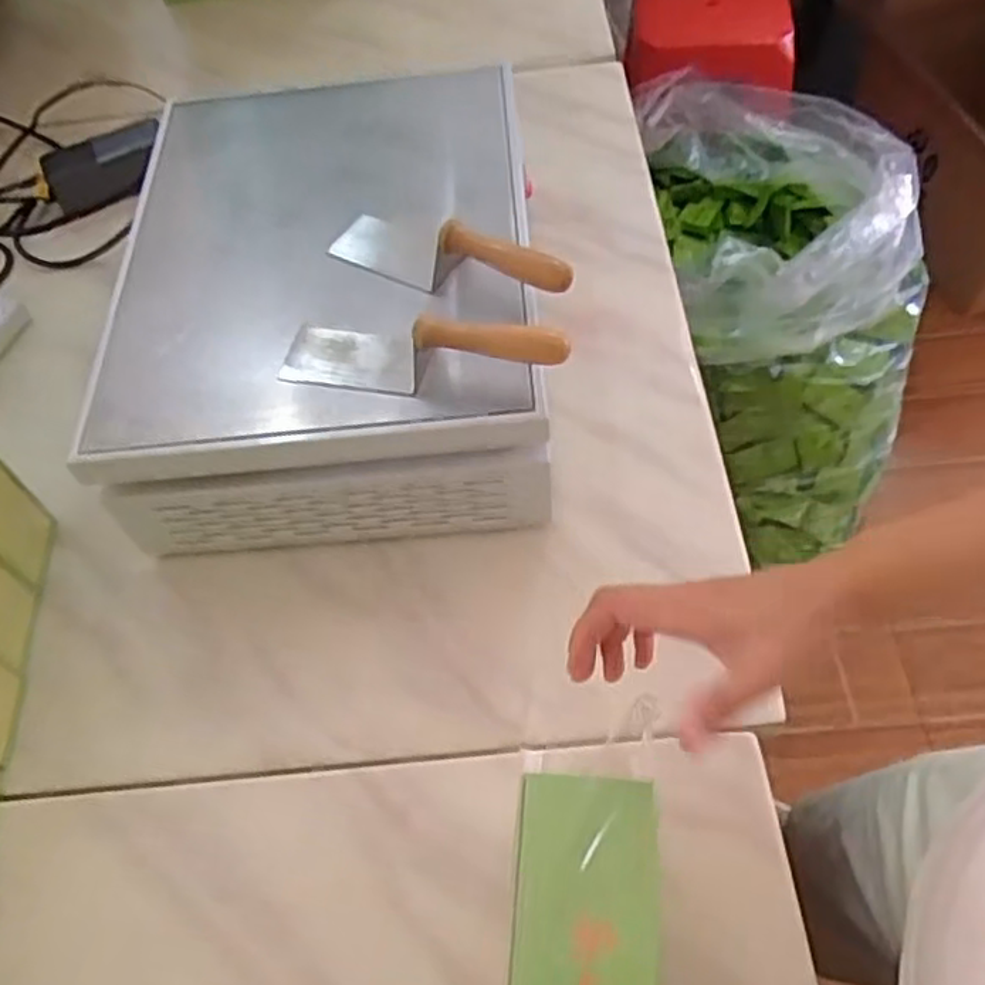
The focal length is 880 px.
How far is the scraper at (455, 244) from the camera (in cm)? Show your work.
Endpoints: (327, 253), (566, 262)
Physical span ~ 16.6 cm
Apparent span = sqrt((566 - 327)**2 + (262 - 253)**2) = 239 px
Depth = focal length * physical span / apparent span = 880 * 16.6 / 239 = 61.1 cm
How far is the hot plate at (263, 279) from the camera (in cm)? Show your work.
Endpoints: (301, 89), (301, 546)
Physical span ~ 37.0 cm
Apparent span = 546 - 89 = 457 px
Depth = focal length * physical span / apparent span = 880 * 37.0 / 457 = 71.2 cm
